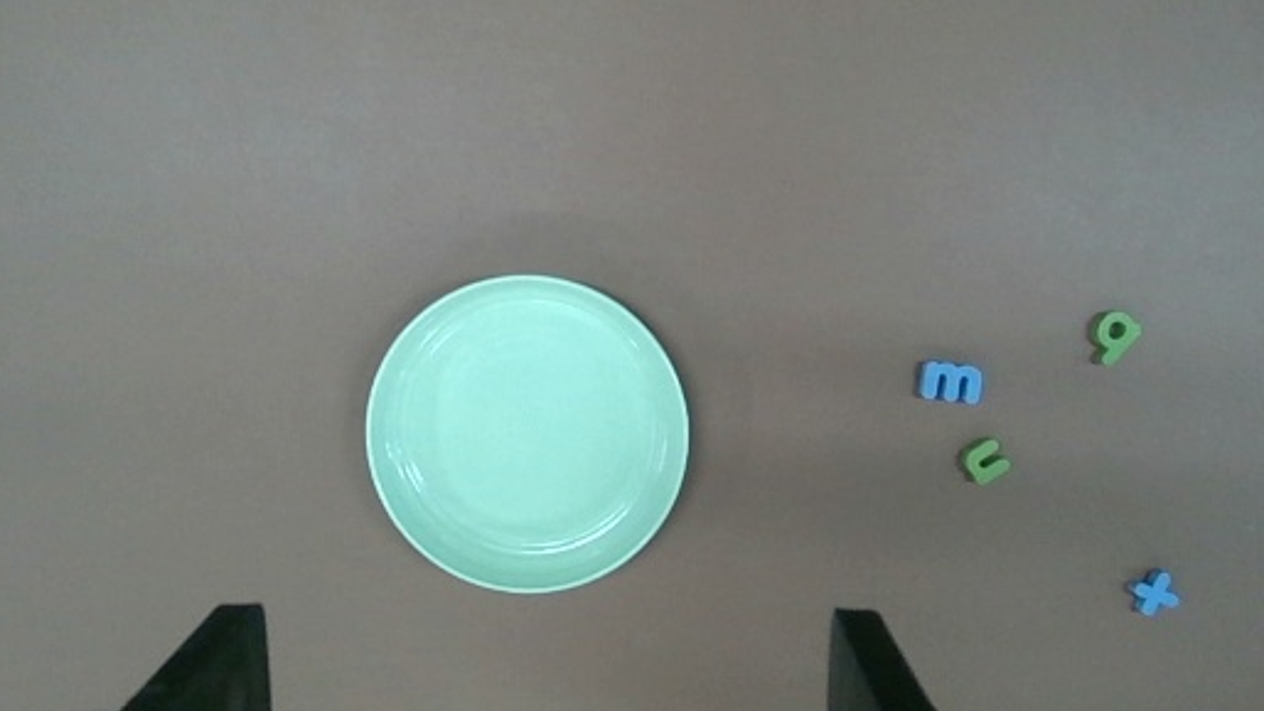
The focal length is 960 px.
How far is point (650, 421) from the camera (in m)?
0.606
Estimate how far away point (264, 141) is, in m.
0.602
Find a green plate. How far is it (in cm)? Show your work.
Pixel: (529, 431)
Endpoints: (367, 435), (689, 435)
Apparent size = 689 - 367 = 322 px
Physical size ≈ 20.0 cm
Depth = focal length · physical size / apparent size = 960 · 20.0 / 322 = 59.6 cm
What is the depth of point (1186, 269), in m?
0.602
